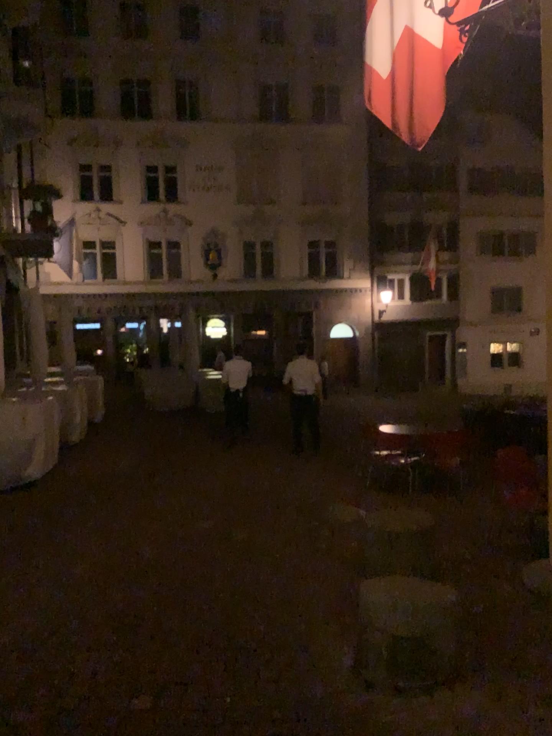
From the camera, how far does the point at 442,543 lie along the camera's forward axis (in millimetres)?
4539

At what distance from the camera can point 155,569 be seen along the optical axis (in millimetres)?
4289

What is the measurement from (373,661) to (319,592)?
3.71ft

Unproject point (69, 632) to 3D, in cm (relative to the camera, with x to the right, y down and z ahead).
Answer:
(-114, 151, 340)

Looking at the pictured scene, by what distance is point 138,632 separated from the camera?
3428 millimetres

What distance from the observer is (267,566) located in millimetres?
4398

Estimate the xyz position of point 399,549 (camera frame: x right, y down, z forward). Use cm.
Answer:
(85, 129, 420)

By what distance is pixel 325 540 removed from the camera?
4836 millimetres

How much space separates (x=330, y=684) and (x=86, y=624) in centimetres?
146

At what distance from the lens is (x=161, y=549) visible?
4645 mm

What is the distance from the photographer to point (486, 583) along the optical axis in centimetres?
405

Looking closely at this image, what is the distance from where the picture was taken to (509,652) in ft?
10.3

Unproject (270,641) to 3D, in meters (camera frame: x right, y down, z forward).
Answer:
(-0.03, 1.54, 3.37)

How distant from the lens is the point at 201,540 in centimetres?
483
